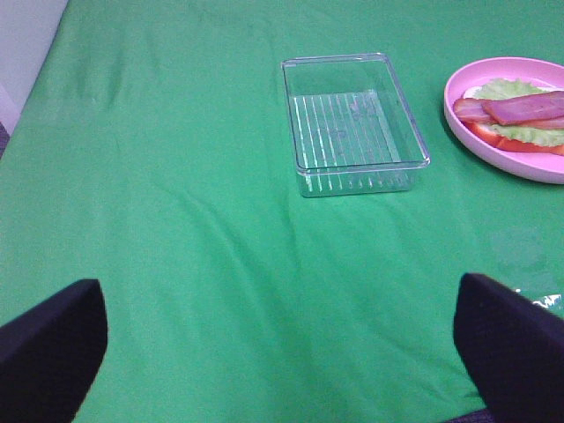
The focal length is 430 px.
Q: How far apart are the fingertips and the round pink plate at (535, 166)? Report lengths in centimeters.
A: 42.2 cm
